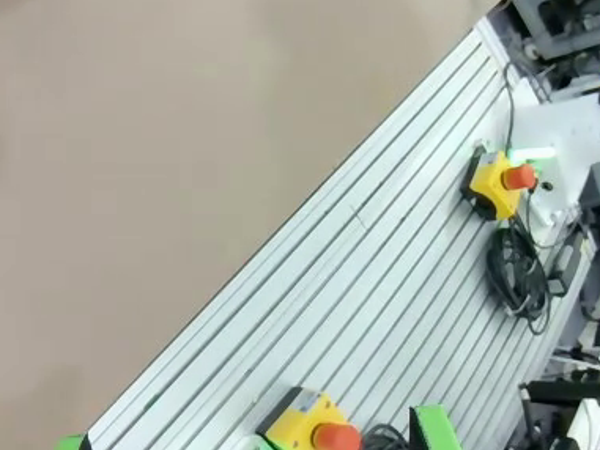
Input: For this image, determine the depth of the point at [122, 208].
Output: ~39.9 cm
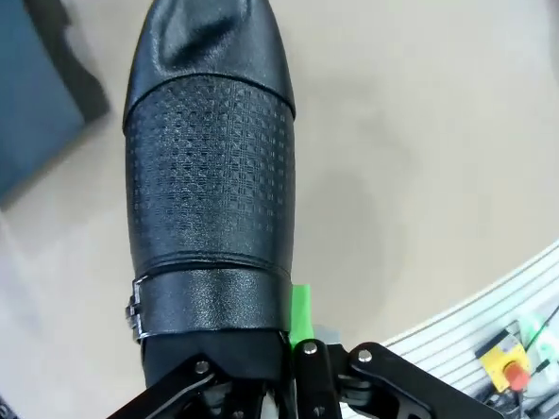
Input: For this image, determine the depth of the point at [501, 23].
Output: ~26.6 cm
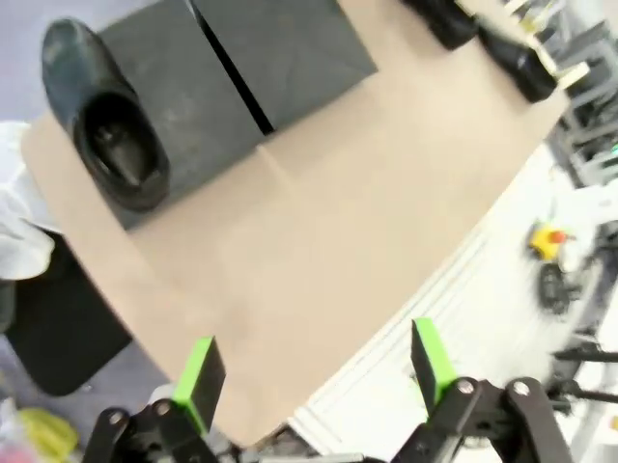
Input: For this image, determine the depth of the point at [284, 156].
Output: ~51.4 cm
